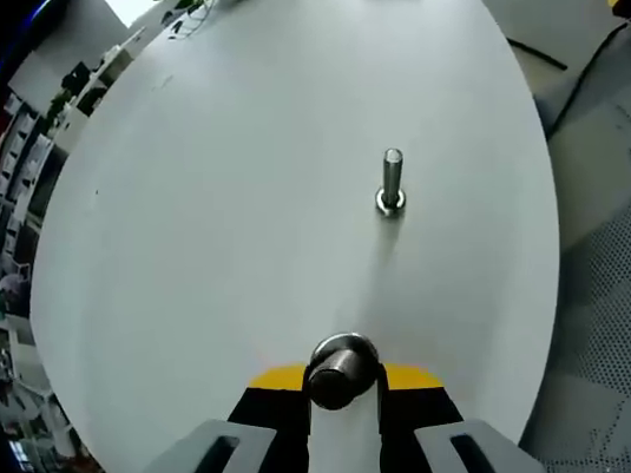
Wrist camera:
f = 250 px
Operator: depth of the point at column 329, row 117
I need it in metres.
Robot: 0.210 meters
Operator: depth of the point at column 481, row 138
I need it in metres.
Robot: 0.168 meters
Operator: depth of the point at column 406, row 54
I need it in metres.
Robot: 0.221 meters
Operator: depth of the point at column 185, row 223
I need it in metres.
Robot: 0.215 meters
Operator: depth of the point at column 507, row 291
I need it in metres.
Robot: 0.130 meters
Operator: depth of the point at column 485, row 237
I need it in metres.
Robot: 0.146 meters
Operator: How far is the point at column 507, row 291 to the point at column 406, row 54, in metres?
Robot: 0.268 meters
